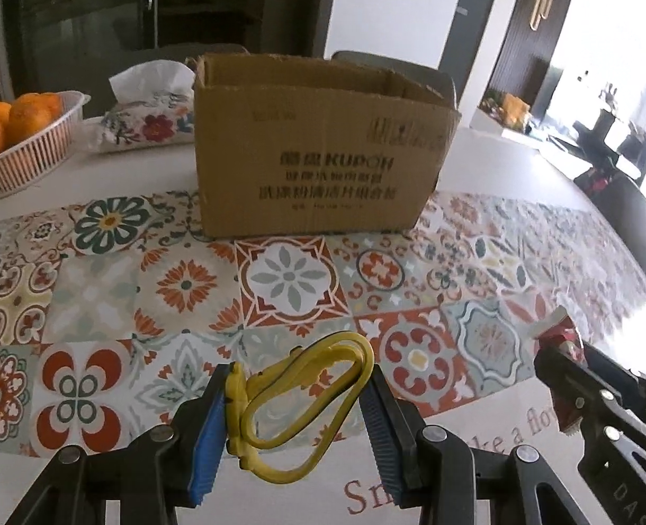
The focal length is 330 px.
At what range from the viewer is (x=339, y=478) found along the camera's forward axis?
7.23 inches

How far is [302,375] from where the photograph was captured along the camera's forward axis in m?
0.10

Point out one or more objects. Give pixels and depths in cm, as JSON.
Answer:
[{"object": "open cardboard box", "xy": [316, 147], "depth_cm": 25.2}, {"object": "floral tissue pack", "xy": [142, 116], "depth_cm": 37.4}]

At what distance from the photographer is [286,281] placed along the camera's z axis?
0.29 metres

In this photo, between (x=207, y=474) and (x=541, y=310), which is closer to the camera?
(x=207, y=474)

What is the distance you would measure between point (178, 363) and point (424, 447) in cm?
20.1

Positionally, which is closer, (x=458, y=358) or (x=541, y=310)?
(x=458, y=358)

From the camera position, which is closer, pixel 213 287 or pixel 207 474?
pixel 207 474

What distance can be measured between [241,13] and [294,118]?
146.6 centimetres

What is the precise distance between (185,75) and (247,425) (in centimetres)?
46.4

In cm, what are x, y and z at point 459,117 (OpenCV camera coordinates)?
(12.7, -13.5, 26.1)

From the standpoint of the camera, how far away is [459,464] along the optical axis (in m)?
0.06

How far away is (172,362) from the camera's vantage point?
0.708 ft

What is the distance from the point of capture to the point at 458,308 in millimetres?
306

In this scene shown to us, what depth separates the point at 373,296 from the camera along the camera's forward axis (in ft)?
0.97

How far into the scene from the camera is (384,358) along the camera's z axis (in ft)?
0.84

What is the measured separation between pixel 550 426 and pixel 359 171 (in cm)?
30.9

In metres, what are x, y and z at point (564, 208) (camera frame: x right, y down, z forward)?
(0.530, -0.129, 0.565)
